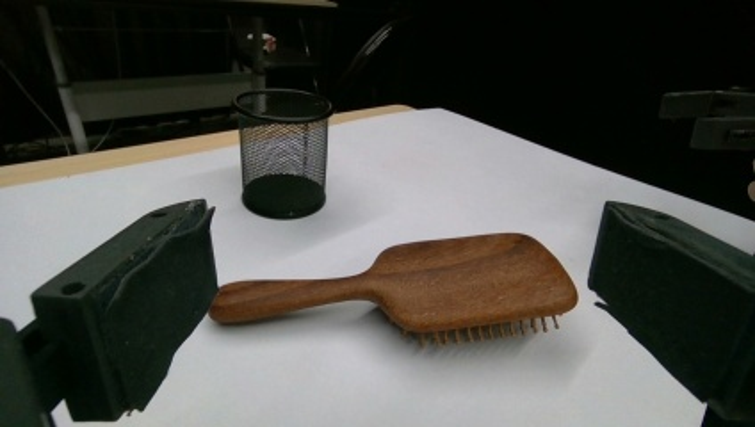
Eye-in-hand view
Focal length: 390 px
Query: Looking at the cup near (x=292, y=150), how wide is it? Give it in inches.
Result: 2.9 inches
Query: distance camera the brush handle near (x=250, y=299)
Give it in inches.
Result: 9.5 inches
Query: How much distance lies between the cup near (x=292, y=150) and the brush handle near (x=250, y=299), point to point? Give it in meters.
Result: 0.137 meters
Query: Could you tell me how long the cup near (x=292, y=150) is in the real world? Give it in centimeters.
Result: 12.4 centimeters
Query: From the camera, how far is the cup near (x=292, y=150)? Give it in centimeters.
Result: 32.5 centimeters
